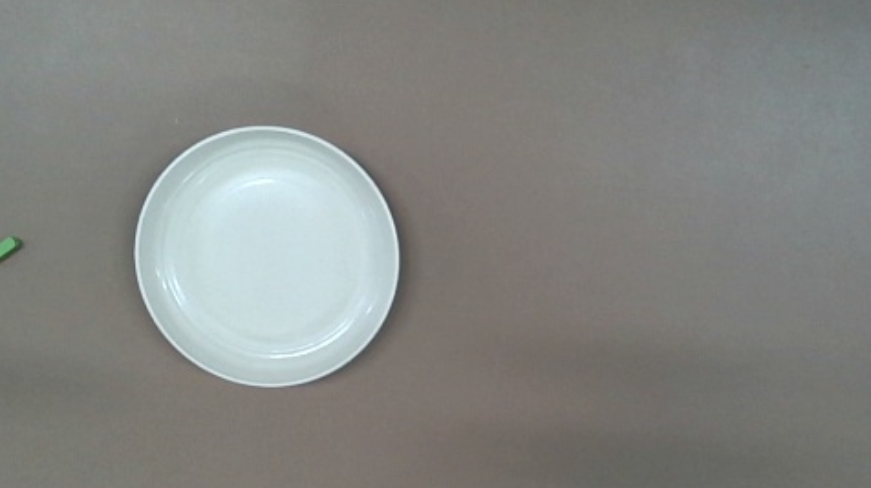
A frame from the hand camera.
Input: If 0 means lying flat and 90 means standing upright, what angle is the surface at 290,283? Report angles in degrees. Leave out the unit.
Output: 1
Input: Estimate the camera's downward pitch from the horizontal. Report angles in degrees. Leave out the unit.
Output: 82
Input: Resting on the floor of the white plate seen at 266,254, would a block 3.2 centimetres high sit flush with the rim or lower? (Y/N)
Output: N
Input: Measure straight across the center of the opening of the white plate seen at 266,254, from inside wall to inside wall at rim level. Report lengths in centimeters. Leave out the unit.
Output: 18.8
